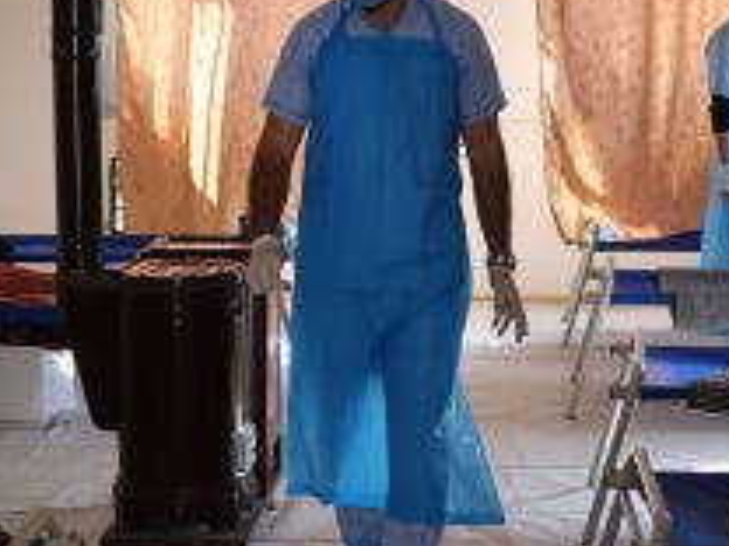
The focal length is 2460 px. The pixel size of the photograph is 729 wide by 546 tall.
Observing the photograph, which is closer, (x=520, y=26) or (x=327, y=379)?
(x=327, y=379)

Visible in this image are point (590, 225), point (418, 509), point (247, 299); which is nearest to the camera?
point (418, 509)

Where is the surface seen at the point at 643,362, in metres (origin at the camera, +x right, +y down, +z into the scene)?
(0.66, 0.21, 5.83)

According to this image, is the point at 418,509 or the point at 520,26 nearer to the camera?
the point at 418,509

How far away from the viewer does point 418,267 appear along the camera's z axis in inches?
184

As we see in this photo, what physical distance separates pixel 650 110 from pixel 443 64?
488 cm

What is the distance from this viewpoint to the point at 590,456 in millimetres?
6797

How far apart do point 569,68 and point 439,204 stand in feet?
16.0

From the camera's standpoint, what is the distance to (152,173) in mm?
9712

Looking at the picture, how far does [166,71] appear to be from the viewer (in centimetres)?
966

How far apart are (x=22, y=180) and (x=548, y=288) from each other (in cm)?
216

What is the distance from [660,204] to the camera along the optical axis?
9.59m

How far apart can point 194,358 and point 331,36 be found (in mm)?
871

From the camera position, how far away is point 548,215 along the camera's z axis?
32.7ft

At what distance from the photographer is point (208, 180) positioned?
9686 millimetres

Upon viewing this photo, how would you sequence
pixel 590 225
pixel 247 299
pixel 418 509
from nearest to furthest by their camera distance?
pixel 418 509, pixel 247 299, pixel 590 225

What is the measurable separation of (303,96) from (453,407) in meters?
0.68

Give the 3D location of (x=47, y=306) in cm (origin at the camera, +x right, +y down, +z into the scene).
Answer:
(-91, 10, 714)

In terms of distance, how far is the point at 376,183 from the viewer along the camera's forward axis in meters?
4.69

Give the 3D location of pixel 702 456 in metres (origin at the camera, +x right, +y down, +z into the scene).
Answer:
(0.94, 0.51, 6.79)

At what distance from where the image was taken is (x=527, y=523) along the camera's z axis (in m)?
5.97

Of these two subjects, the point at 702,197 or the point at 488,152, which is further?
the point at 702,197

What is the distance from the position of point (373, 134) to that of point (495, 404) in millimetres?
3060
